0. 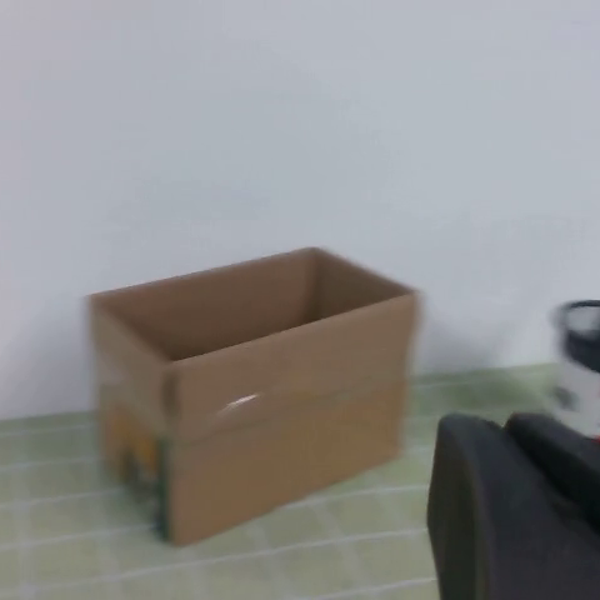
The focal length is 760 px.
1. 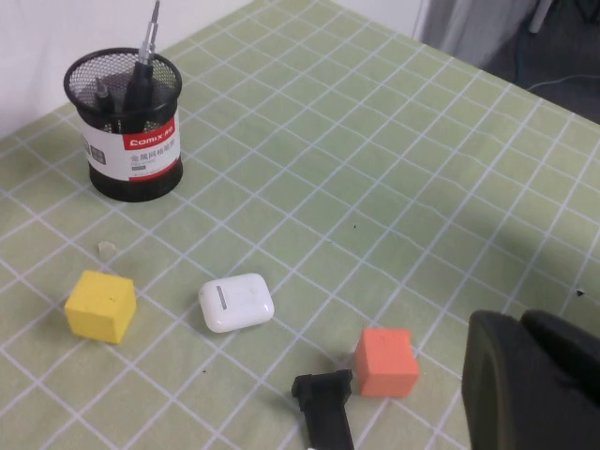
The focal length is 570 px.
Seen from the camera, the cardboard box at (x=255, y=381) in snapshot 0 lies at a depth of 0.438 m.
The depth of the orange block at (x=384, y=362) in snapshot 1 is 0.403 m.
